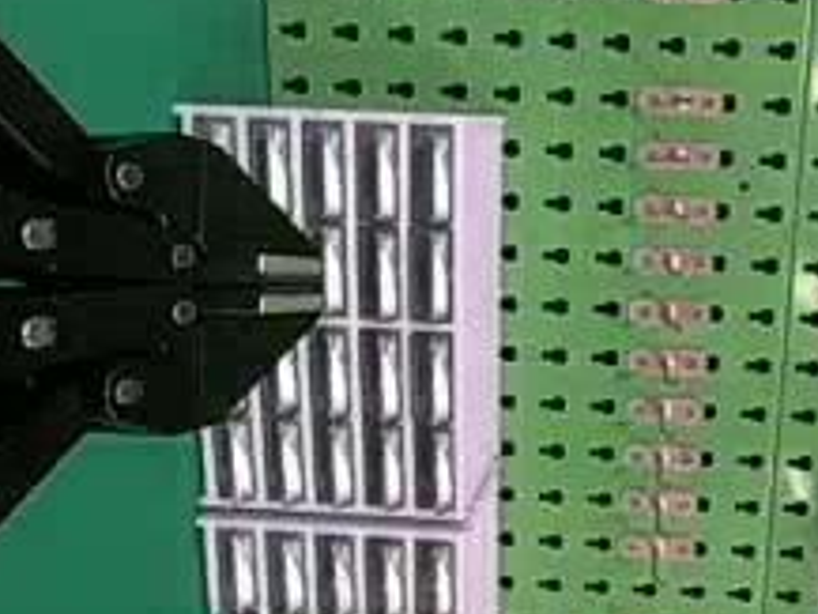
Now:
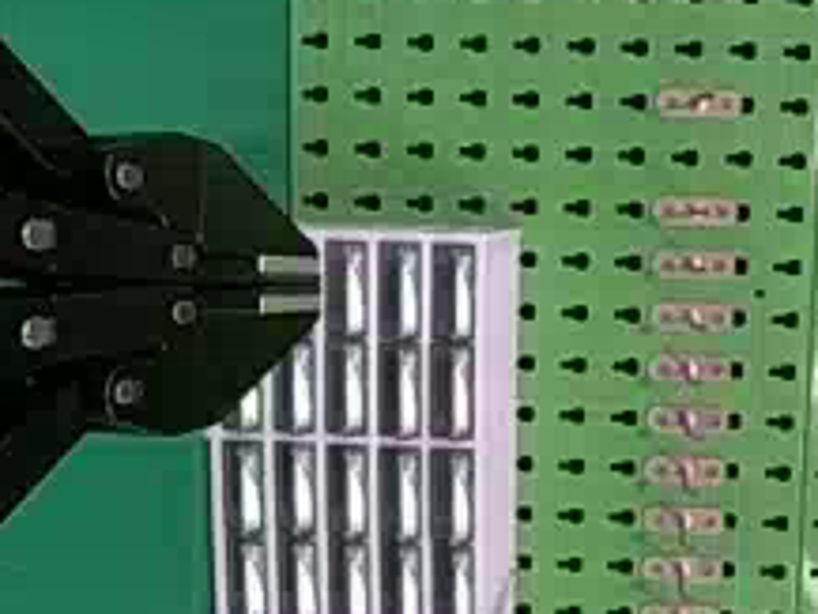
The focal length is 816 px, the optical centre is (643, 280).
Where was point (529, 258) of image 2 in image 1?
[512, 147]
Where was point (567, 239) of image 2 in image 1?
[550, 128]
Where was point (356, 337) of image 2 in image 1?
[334, 219]
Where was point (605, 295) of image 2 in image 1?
[588, 186]
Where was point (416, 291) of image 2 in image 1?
[394, 172]
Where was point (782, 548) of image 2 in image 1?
[759, 439]
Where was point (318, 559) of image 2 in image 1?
[303, 438]
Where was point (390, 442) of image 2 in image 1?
[370, 324]
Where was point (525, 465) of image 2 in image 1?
[509, 355]
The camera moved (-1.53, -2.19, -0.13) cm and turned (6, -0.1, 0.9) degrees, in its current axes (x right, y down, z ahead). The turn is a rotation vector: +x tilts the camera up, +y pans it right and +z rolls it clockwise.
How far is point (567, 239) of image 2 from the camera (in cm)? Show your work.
In image 1: (550, 128)
Lens distortion: small
With the camera's turn undone = (550, 128) rotated by (-6, 0.1, -0.9) degrees = (551, 216)
Shift in y = 216 - 239 = -23 px
Pixels from centre = 216 - 280 = -64 px
Depth = (focal length * move down - pixels from centre * move ahead) / shift = (816 * (-2.19) - (-64) * (-0.13)) / (-23) = (-1787.04 - 8.32) / (-23) = -1795.36 / (-23) = 78.1 cm
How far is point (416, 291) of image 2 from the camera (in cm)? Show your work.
In image 1: (394, 172)
Lens distortion: small
With the camera's turn undone = (394, 172) rotated by (-6, 0.1, -0.9) degrees = (397, 262)
Shift in y = 262 - 291 = -29 px
Pixels from centre = 262 - 280 = -18 px
Depth = (focal length * move down - pixels from centre * move ahead) / shift = (816 * (-2.19) - (-18) * (-0.13)) / (-29) = (-1787.04 - 2.34) / (-29) = -1789.38 / (-29) = 61.7 cm
